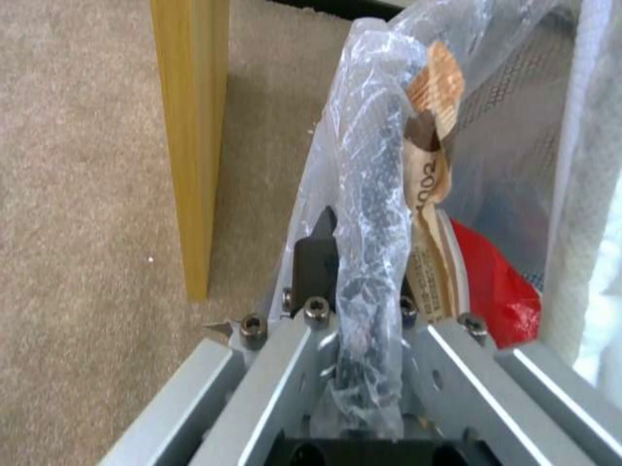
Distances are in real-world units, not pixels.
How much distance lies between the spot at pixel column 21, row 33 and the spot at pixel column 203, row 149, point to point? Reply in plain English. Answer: A string stretched from the spot at pixel column 21, row 33 to the spot at pixel column 203, row 149 would measure 519 mm.
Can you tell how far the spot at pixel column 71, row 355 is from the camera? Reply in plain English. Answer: In camera coordinates, the spot at pixel column 71, row 355 has a depth of 355 mm.
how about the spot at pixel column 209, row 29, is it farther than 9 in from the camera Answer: yes
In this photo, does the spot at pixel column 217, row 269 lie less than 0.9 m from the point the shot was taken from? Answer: yes
